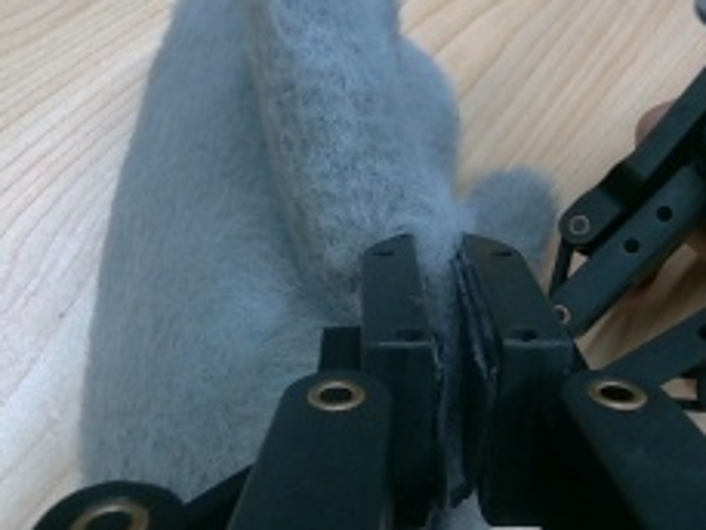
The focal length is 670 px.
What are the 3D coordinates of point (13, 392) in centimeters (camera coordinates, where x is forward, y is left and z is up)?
(17.8, 8.9, -3.4)

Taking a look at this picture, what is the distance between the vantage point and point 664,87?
28.7 centimetres

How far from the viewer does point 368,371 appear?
83mm

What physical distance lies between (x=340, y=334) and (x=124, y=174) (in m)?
0.122

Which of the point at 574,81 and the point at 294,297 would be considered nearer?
the point at 294,297

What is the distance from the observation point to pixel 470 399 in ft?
0.293

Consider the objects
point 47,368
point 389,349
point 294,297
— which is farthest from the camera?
point 47,368

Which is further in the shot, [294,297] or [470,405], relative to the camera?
[294,297]

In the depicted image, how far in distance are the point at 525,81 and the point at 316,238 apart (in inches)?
6.89

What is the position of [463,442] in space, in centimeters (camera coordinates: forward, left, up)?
(9.1, -1.6, -2.5)

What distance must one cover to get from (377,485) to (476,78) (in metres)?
0.231

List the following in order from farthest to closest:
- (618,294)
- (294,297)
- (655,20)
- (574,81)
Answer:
(655,20)
(574,81)
(618,294)
(294,297)

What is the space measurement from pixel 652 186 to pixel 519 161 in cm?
10.0

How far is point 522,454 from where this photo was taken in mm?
82

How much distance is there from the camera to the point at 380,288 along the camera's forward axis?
97mm

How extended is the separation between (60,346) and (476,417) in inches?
5.44

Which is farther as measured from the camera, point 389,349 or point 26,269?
point 26,269

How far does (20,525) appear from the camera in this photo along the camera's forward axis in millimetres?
164

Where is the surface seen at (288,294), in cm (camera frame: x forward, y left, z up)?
(13.2, 1.2, -0.6)

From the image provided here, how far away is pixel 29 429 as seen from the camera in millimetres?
175

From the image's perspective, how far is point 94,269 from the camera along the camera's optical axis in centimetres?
19.8

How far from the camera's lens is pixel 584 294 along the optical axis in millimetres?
152

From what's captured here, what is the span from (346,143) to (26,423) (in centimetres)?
11.4
